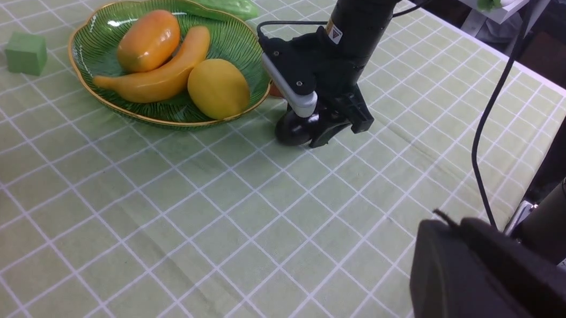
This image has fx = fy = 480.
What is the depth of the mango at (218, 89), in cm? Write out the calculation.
Real size: about 7.2 cm
Endpoints: (204, 60), (232, 116)
Size in pixels = sqrt((232 - 204)^2 + (116 - 60)^2) = 63 px
Distance from the camera = focal length * real size / size in pixels = 480 * 7.2 / 63 = 54.9 cm
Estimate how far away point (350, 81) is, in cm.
52.3
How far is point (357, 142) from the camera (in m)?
0.654
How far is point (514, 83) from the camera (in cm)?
81.6
